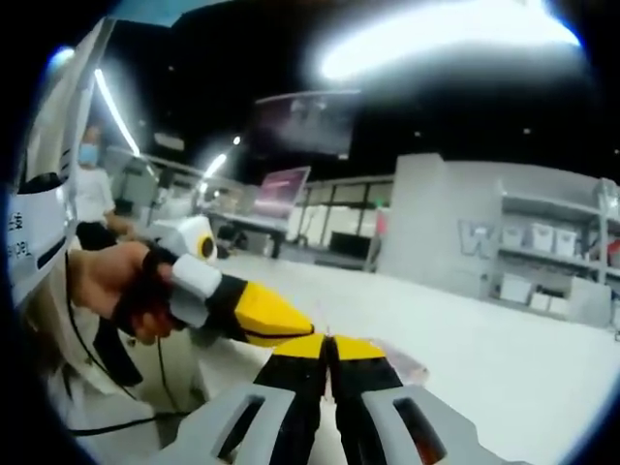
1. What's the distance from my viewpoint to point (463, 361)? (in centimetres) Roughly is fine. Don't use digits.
Nineteen centimetres.
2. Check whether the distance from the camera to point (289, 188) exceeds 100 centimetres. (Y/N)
N.
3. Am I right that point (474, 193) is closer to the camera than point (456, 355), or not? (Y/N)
N.
